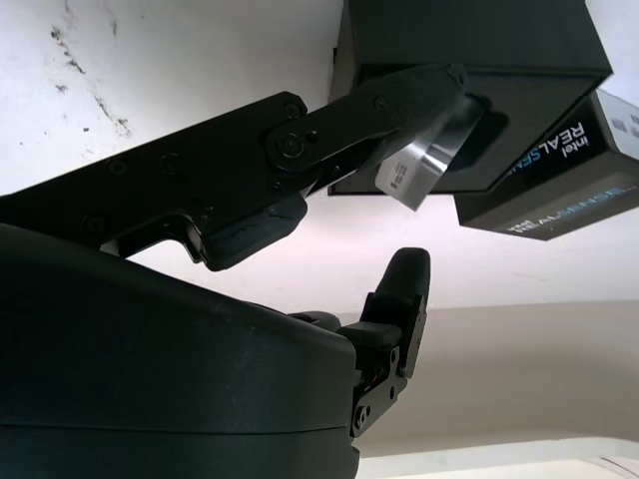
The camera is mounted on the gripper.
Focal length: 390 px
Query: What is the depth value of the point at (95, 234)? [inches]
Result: 2.8 inches.
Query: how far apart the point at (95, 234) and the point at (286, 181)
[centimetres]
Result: 3.9 centimetres.
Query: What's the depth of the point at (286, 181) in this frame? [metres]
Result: 0.087 metres.
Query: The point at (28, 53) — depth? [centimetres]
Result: 15.1 centimetres.
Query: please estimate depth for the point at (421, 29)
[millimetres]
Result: 126 millimetres.
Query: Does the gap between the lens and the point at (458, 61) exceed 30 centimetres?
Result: No.
